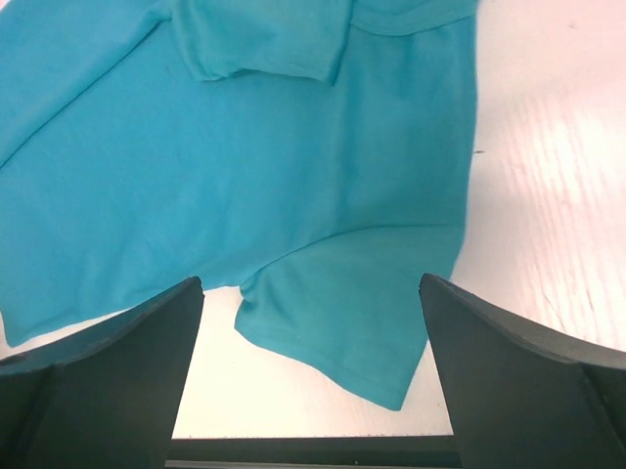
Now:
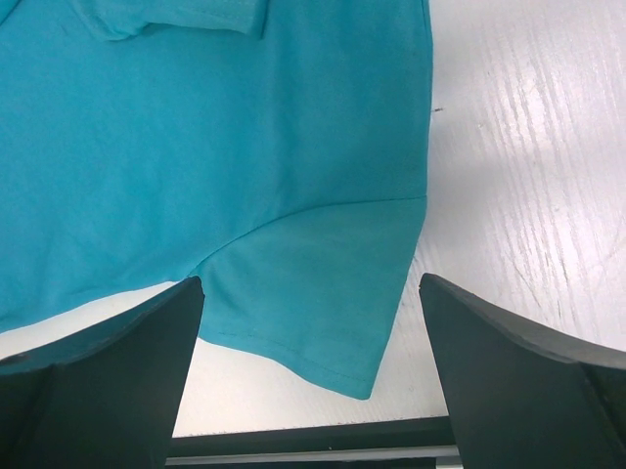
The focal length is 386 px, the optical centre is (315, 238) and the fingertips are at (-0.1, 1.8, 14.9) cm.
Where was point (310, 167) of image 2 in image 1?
[364, 193]
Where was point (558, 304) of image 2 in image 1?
[583, 331]
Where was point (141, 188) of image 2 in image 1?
[212, 202]
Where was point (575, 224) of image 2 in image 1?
[601, 258]
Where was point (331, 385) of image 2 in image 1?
[365, 394]
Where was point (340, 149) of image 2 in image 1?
[392, 179]
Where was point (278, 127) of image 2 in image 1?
[339, 158]
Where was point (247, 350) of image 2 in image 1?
[290, 355]
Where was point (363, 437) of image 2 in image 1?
[387, 453]
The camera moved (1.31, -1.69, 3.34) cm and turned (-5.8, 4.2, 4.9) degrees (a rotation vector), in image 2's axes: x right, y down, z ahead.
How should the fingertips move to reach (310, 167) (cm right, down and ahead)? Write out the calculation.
Same point in image 1: (364, 193)
Lens distortion: small
With the camera's turn undone = (364, 193) rotated by (5.8, -4.2, -4.9) degrees = (330, 150)
Shift in x = 330 − 310 = 20 px
Pixels from centre = 330 − 315 = 15 px
Depth = (focal length × move right − pixels from centre × move ahead) ÷ shift = (386 × 1.31 − 15 × 3.34) ÷ 20 = (505.66 − 50.1) ÷ 20 = 455.56 ÷ 20 = 22.8 cm
Right of the camera = (x − centre x) × depth ÷ focal length = (310 − 315) × 22.8 ÷ 386 = -0.3 cm
Down from the camera = (y − centre y) × depth ÷ focal length = (167 − 238) × 22.8 ÷ 386 = -4.2 cm
Offset = (right, down, depth) − fingertips = (-0.3, -4.2, 22.8) − (-0.1, 1.8, 14.9) = (-0.2, -6.0, 7.9) cm
Between the fingers? no
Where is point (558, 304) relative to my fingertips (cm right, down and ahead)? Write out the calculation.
Same point in image 1: (583, 331)
Lens distortion: small
With the camera's turn undone = (583, 331) rotated by (5.8, -4.2, -4.9) degrees = (544, 267)
Shift in y = 267 − 304 = -37 px
Pixels from centre = 267 − 238 = 29 px
Depth = (focal length × move down − pixels from centre × move ahead) ÷ shift = (386 × (-1.69) − 29 × 3.34) ÷ (-37) = (-652.34 − 96.86) ÷ (-37) = -749.2 ÷ (-37) = 20.2 cm
Right of the camera = (x − centre x) × depth ÷ focal length = (558 − 315) × 20.2 ÷ 386 = 12.7 cm
Down from the camera = (y − centre y) × depth ÷ focal length = (304 − 238) × 20.2 ÷ 386 = 3.5 cm
Offset = (right, down, depth) − fingertips = (12.7, 3.5, 20.2) − (-0.1, 1.8, 14.9) = (12.8, 1.7, 5.3) cm
Between the fingers? no
